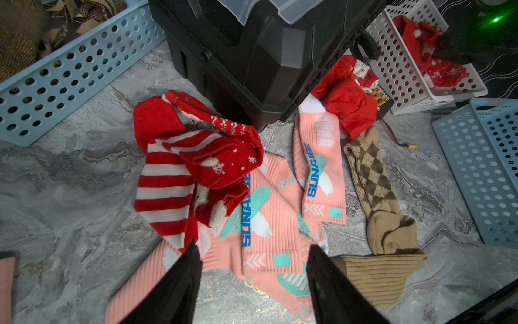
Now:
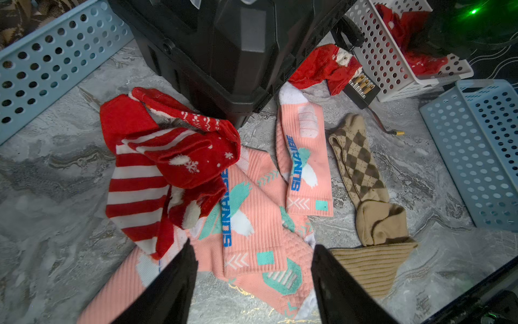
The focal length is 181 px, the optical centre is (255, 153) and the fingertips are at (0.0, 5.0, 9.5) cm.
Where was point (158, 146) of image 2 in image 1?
[189, 148]
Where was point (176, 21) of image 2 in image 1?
[216, 33]
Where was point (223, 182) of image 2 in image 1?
[246, 184]
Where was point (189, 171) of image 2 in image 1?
[215, 172]
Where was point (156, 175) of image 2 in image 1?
[182, 174]
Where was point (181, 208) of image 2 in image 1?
[208, 207]
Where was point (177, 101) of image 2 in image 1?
[203, 105]
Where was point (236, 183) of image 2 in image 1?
[257, 186]
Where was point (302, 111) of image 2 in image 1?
[319, 120]
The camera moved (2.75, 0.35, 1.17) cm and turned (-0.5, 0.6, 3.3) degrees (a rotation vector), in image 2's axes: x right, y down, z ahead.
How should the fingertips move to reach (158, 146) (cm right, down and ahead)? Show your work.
In image 1: (189, 148)
Lens distortion: small
Corrected for the turn = (189, 148) rotated by (0.5, -0.6, -3.3) degrees = (187, 150)
Disparity in x = 187 - 158 = 29 px
Pixels from centre = 187 - 255 = -68 px
Depth = (focal length · move right - pixels from centre · move ahead) / disparity = (181 · 2.75 - (-68) · 1.17) / 29 = (497.75 - (-79.56)) / 29 = 577.31 / 29 = 19.9 cm
Right of the camera ≈ -10.6 cm
Down from the camera ≈ -0.6 cm
Offset = (right, down, depth) - fingertips = (-10.6, -0.6, 19.9) - (0.0, 5.0, 9.5) = (-10.6, -5.6, 10.4) cm
Between the fingers? no
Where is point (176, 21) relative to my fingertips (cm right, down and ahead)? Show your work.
In image 1: (216, 33)
Lens distortion: small
Corrected for the turn = (216, 33) rotated by (0.5, -0.6, -3.3) degrees = (207, 33)
Disparity in x = 207 - 176 = 31 px
Pixels from centre = 207 - 255 = -48 px
Depth = (focal length · move right - pixels from centre · move ahead) / disparity = (181 · 2.75 - (-48) · 1.17) / 31 = (497.75 - (-56.16)) / 31 = 553.91 / 31 = 17.9 cm
Right of the camera ≈ -7.8 cm
Down from the camera ≈ -12.2 cm
Offset = (right, down, depth) - fingertips = (-7.8, -12.2, 17.9) - (0.0, 5.0, 9.5) = (-7.8, -17.2, 8.4) cm
Between the fingers? no
